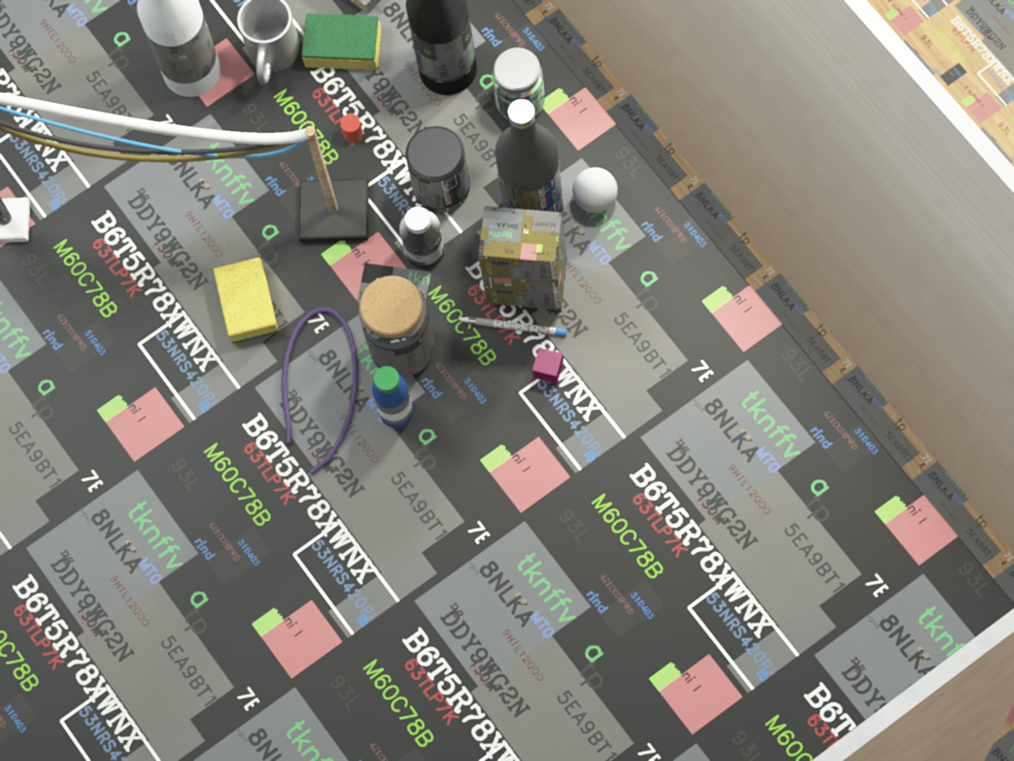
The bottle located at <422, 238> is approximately 0.05 m in width.
